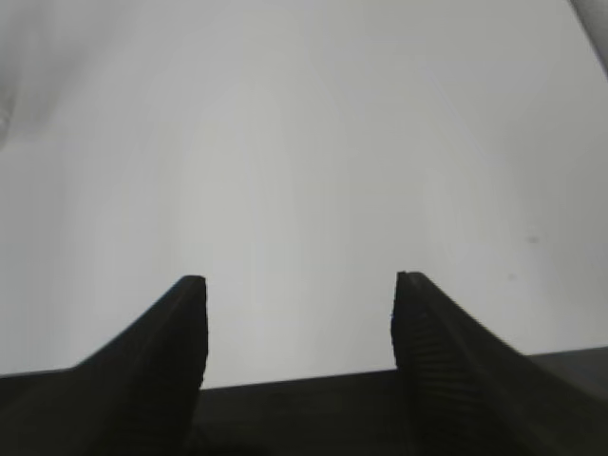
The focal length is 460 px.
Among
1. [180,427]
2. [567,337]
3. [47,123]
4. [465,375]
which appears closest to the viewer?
[465,375]

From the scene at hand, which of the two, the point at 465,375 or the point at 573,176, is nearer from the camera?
the point at 465,375

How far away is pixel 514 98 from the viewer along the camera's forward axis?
0.426m

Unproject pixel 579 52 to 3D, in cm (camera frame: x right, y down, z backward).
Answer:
(25.8, -14.8, -44.3)

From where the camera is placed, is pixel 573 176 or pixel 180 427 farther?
pixel 573 176

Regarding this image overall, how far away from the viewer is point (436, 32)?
46.4 cm

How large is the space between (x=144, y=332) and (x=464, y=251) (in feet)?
1.049

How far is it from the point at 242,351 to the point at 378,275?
118mm

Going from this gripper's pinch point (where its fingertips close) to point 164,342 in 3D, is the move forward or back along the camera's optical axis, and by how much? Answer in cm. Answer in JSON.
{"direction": "back", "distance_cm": 3.3}

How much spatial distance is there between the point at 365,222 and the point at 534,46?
9.77 inches

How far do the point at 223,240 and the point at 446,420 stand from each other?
1.025ft

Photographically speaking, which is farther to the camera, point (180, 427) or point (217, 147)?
point (217, 147)

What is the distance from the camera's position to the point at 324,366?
0.340m

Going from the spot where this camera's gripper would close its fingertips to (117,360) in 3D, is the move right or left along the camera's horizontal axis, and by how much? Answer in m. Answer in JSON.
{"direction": "left", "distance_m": 0.031}

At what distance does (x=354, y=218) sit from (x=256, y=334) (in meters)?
0.121

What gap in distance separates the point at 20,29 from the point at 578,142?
0.556 meters

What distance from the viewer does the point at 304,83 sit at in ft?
1.463

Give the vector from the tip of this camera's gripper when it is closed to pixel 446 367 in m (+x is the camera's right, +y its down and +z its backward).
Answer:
(0.026, 0.003, 0.037)

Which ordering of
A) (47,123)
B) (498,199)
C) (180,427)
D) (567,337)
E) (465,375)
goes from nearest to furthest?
(465,375), (180,427), (567,337), (498,199), (47,123)

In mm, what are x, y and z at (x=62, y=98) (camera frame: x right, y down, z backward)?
(-235, -108, -453)

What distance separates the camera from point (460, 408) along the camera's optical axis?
7.8 centimetres

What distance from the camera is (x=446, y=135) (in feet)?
1.355

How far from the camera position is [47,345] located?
35.5 cm

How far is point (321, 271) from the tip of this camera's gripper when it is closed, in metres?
0.248

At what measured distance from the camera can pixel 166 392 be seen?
0.089 m

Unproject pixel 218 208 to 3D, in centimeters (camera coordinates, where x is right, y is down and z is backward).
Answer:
(-7.5, -0.1, -39.5)

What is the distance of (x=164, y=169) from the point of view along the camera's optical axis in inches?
16.27
